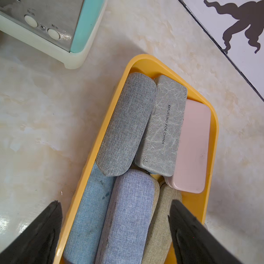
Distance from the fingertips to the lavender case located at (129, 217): 12.1 centimetres.
